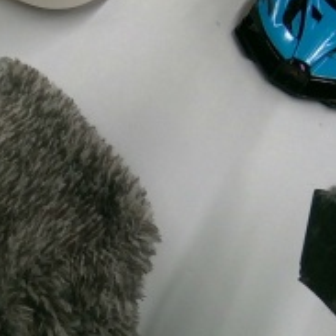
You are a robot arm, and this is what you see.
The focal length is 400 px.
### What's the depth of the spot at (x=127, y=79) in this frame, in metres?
About 0.178 metres.

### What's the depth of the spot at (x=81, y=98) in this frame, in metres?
About 0.170 metres.

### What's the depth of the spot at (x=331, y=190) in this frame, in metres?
About 0.173 metres.

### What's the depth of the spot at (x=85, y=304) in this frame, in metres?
About 0.119 metres.

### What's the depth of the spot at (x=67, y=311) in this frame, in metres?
About 0.103 metres.

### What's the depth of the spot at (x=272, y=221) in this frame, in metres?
About 0.162 metres.

